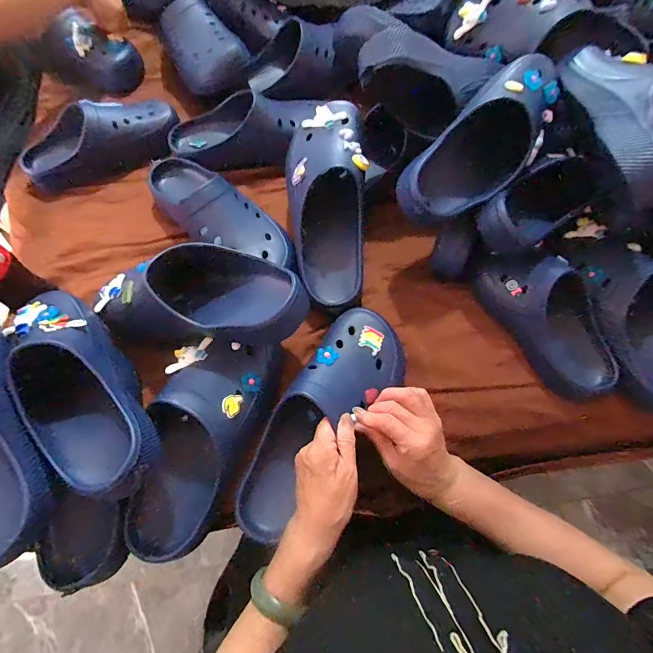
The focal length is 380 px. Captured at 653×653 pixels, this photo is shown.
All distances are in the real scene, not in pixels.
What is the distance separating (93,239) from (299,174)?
1.224ft

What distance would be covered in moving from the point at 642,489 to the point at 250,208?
1240mm

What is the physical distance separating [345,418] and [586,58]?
53.9 cm

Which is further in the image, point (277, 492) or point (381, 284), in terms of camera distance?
point (381, 284)

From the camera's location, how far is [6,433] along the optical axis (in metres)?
0.324

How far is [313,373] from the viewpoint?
1.389ft

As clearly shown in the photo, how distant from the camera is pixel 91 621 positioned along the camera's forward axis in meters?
0.891

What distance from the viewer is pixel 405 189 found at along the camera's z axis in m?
0.451

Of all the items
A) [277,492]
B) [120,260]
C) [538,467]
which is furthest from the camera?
[120,260]

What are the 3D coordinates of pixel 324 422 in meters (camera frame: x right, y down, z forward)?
(-0.002, 0.100, 0.393)

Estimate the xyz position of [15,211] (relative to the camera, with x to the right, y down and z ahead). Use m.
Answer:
(-0.510, -0.189, 0.619)

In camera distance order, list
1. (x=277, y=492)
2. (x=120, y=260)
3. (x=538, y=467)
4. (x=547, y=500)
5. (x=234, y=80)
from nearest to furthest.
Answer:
(x=277, y=492) < (x=538, y=467) < (x=120, y=260) < (x=234, y=80) < (x=547, y=500)

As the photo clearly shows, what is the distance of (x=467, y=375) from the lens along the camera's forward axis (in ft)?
1.652

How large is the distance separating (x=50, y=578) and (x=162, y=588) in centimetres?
64.6

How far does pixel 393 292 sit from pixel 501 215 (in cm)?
16.6

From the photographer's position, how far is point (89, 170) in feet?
2.072

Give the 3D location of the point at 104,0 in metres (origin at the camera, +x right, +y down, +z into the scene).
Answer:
(-0.387, -0.569, 0.658)

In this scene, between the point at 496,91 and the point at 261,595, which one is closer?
the point at 261,595

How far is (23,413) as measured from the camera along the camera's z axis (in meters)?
0.345

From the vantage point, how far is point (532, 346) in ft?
1.608

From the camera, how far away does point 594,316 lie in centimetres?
47.9

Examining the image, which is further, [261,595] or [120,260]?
[120,260]

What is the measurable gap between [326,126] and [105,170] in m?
0.391
